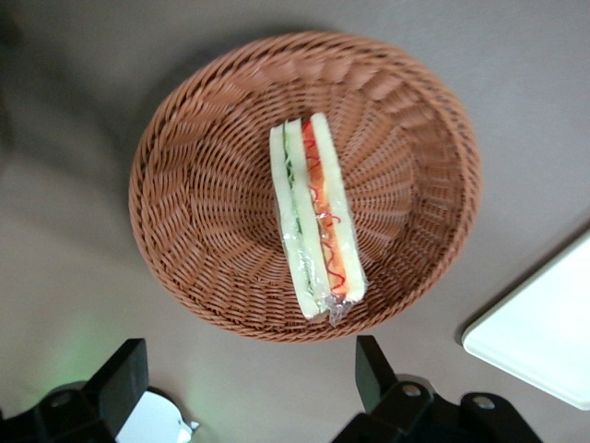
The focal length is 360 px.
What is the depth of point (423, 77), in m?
0.249
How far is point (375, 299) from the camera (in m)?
0.377
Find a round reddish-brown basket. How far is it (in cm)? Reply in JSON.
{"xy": [201, 194], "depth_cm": 32.3}
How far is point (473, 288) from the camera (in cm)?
44.4
